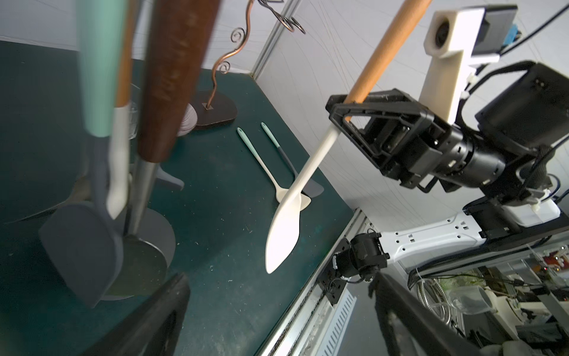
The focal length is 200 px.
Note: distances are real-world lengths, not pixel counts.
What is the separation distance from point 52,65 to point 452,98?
674 millimetres

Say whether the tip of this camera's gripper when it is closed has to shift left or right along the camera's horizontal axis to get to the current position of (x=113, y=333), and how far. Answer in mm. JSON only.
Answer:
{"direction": "left", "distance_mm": 51}

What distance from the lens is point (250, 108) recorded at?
2.449 ft

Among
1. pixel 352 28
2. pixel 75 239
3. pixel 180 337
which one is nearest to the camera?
pixel 75 239

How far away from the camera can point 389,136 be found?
0.608 ft

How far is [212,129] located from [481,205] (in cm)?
67.2

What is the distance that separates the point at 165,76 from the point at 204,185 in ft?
1.346

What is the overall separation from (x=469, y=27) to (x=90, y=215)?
1.151ft

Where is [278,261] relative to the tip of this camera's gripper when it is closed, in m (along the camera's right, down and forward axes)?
(-0.004, 0.068, 0.188)

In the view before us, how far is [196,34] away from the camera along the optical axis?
0.070 m

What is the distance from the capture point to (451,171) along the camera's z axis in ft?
0.636

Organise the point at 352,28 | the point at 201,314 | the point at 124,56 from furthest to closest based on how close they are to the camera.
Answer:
the point at 352,28 > the point at 201,314 > the point at 124,56

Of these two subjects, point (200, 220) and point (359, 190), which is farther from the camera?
point (359, 190)

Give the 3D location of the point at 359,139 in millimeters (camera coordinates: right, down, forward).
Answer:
(75, -29, 190)

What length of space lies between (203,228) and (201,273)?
3.12 inches

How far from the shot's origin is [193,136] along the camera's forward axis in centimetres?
51.7

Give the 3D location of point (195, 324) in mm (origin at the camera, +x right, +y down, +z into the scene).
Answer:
(-138, 229, 319)

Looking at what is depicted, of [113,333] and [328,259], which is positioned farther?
[328,259]

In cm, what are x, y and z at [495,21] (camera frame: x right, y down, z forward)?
(16.1, -10.5, 14.9)

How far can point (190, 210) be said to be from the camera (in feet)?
1.351

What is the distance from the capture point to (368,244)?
0.483 m

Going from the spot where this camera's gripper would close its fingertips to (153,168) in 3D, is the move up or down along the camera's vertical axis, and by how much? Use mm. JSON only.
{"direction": "up", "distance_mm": 53}

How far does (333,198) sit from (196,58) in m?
0.717

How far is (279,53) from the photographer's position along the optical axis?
82.5 cm

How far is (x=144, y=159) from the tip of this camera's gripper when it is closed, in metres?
0.097

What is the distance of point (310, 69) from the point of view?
76.9 cm

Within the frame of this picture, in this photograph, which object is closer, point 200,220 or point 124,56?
point 124,56
